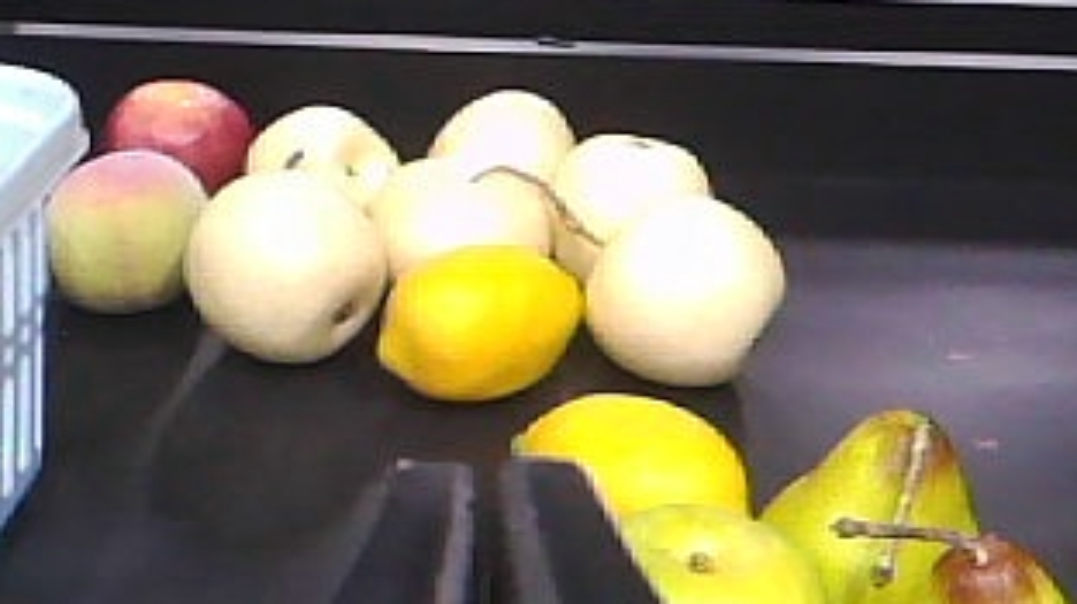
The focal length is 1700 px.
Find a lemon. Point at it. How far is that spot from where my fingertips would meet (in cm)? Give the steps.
Where the fingertips would meet: pixel (478, 591), depth ≈ 12.0 cm
Lemon: pixel (478, 319), depth ≈ 68.2 cm
Forward = object depth − fingertip depth = 68.2 − 12.0 = 56.2 cm
Right of the fingertips ≈ 0.0 cm
Down from the fingertips ≈ 3.1 cm
Total distance = √(forward² + right² + down²) = √(56.2² + 0.0² + 3.1²) = 56.3 cm
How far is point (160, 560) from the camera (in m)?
0.602
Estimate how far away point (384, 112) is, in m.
0.945
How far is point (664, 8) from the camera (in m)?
1.025
